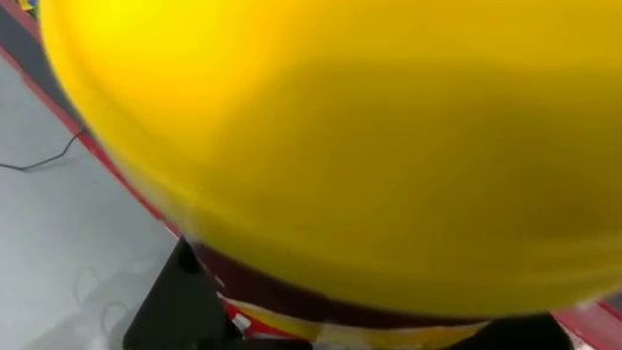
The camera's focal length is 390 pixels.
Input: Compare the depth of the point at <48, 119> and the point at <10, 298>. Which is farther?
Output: The point at <48, 119>.
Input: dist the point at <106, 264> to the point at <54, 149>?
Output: I get 0.49 meters.
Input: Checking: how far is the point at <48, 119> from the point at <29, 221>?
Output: Looks like 0.41 meters.
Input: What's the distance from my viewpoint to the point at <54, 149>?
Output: Roughly 1.37 meters from the viewpoint.
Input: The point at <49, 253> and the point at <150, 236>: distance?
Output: roughly 0.31 meters
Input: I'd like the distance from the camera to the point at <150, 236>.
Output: Looks like 1.25 meters.
